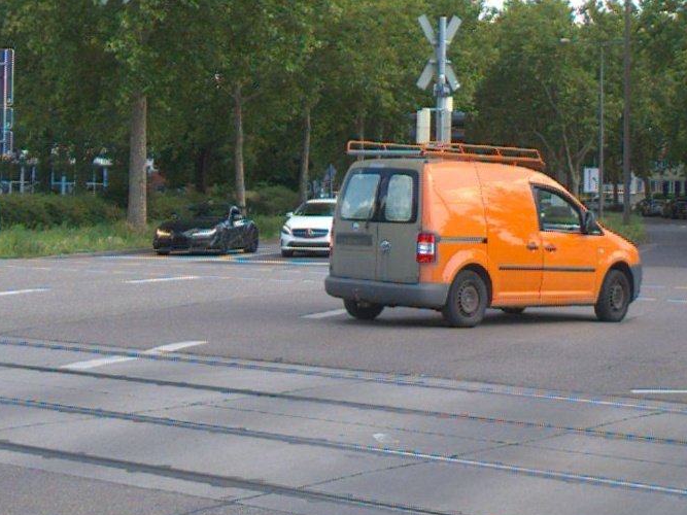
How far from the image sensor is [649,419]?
11615mm

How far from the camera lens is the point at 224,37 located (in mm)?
49939

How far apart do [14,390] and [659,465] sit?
5.03 metres

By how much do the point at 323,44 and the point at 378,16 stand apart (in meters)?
2.39

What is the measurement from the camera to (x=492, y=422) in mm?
11424

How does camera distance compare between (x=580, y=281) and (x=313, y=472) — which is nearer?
(x=313, y=472)

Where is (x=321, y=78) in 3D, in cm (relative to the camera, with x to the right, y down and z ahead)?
(-95, -729, 7082)

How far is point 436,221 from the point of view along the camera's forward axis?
59.4ft

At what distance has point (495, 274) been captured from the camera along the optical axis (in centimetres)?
1867

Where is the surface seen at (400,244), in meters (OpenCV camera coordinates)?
(0.60, -0.13, 17.86)

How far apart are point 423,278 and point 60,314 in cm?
434

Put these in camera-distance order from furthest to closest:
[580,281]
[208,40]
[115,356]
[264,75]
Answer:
[264,75]
[208,40]
[580,281]
[115,356]

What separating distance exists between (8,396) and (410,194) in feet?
22.2

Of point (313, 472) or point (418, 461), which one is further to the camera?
point (418, 461)

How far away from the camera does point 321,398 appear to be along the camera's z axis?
1260cm

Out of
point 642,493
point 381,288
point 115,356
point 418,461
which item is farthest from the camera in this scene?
point 381,288

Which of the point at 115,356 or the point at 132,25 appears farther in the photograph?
the point at 132,25

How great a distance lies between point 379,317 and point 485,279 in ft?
4.86

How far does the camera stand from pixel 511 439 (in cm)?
1064

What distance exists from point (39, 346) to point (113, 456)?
21.0 ft

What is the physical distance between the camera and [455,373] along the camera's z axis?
47.1 feet

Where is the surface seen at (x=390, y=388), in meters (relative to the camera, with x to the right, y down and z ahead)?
(0.37, 0.98, 13.19)

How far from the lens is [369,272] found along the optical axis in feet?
59.3
